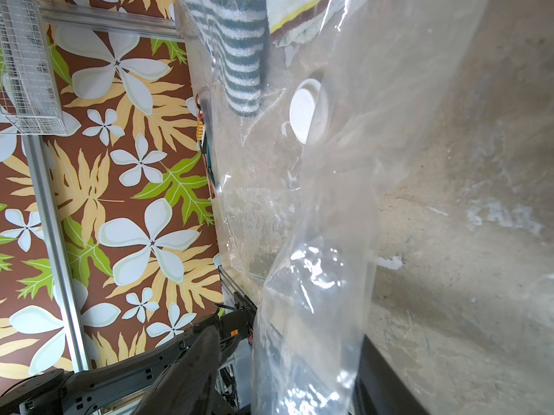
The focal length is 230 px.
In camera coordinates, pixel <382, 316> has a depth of 20 centimetres.
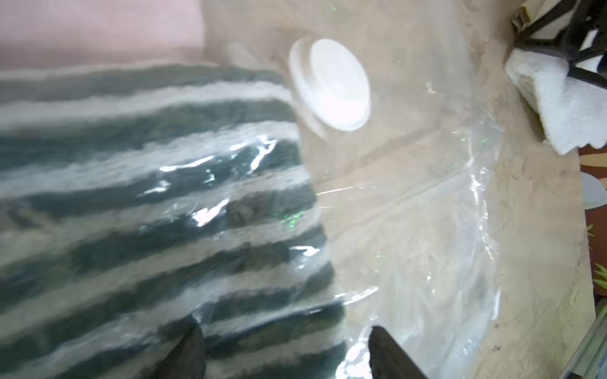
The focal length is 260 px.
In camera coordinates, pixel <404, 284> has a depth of 21 centimetres.
